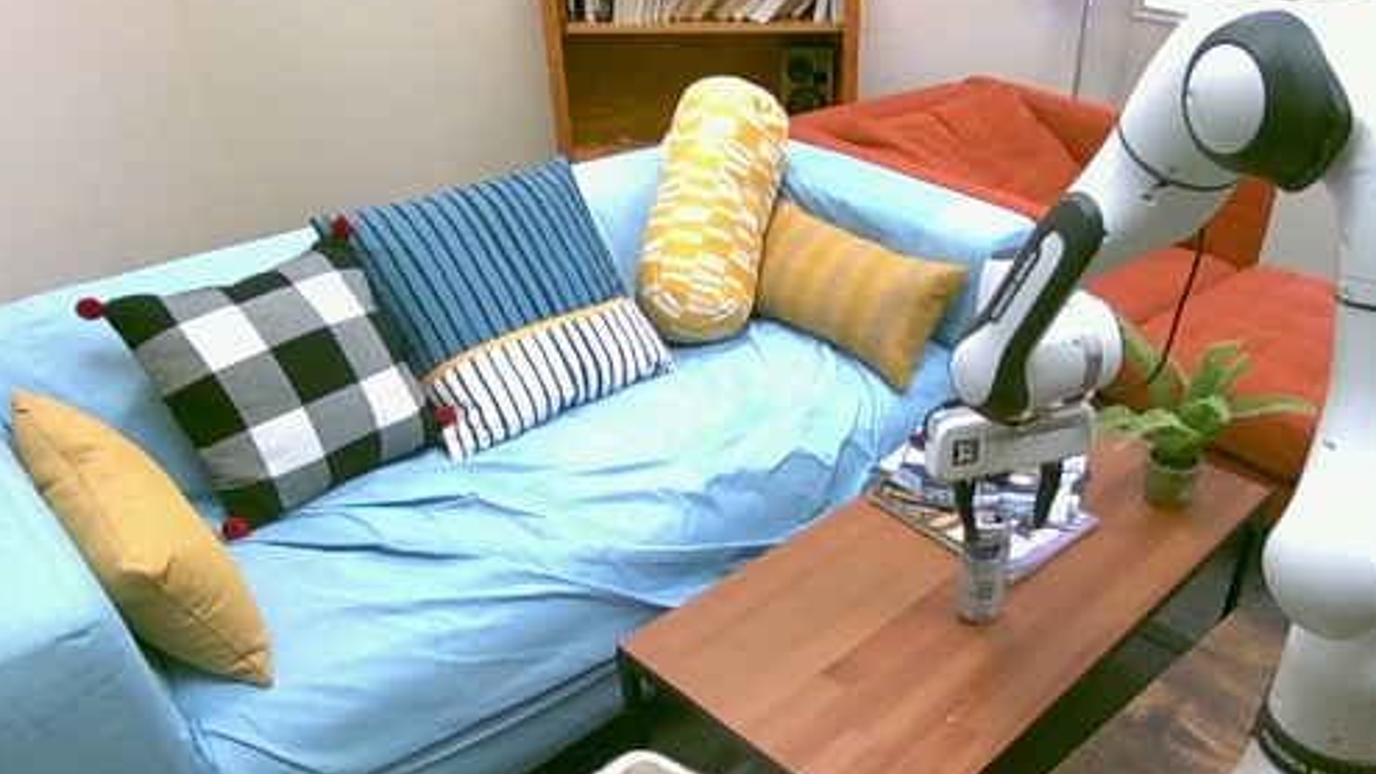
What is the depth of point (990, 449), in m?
1.23
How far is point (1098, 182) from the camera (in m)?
0.90
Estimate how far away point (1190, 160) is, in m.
0.84
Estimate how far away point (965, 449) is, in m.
1.22
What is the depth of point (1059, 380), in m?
1.06
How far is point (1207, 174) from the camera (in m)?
0.85
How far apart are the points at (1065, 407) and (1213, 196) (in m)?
0.37
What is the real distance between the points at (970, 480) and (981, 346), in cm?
25.2
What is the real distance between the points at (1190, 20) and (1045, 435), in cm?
51.4
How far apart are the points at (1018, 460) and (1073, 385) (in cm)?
19.0
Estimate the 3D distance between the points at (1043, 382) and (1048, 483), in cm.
26.0
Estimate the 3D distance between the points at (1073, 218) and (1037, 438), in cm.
36.9
